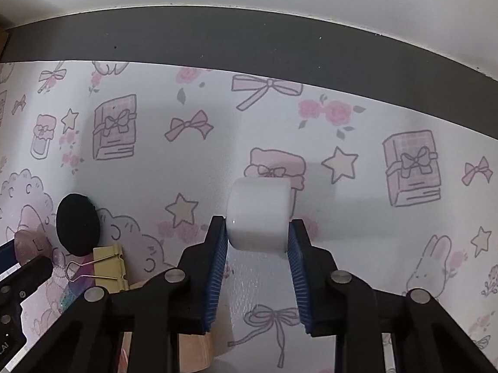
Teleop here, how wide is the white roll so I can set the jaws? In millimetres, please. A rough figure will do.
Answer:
About 27 mm.
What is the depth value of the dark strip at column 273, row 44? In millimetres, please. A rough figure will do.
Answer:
About 151 mm.
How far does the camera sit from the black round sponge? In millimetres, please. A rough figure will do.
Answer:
About 138 mm.
